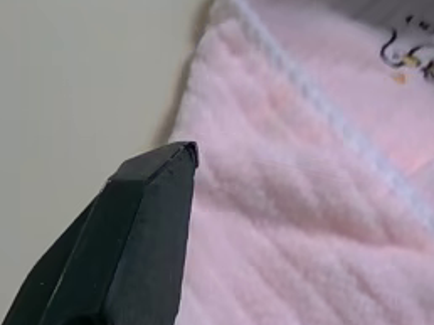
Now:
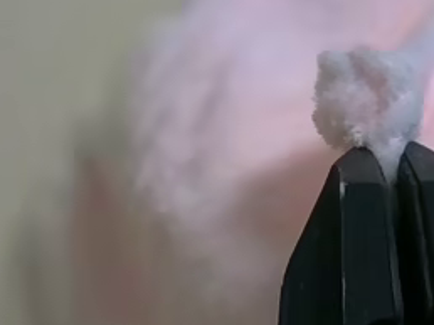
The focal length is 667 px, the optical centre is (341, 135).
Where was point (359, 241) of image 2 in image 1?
on the gripper
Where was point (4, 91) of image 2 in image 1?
out of view
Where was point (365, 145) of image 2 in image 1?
moved
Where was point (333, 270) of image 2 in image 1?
on the gripper
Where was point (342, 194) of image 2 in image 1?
on the gripper
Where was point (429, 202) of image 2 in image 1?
on the gripper
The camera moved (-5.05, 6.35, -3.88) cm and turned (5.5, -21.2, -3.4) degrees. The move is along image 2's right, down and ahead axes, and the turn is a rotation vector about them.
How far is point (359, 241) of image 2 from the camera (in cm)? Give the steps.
Same point in image 1: it moves with the camera, so can't triangulate
Depth by eye: about 9.8 cm
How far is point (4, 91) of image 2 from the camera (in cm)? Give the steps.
Same point in image 1: out of view, so can't triangulate
Depth by eye: about 32.5 cm
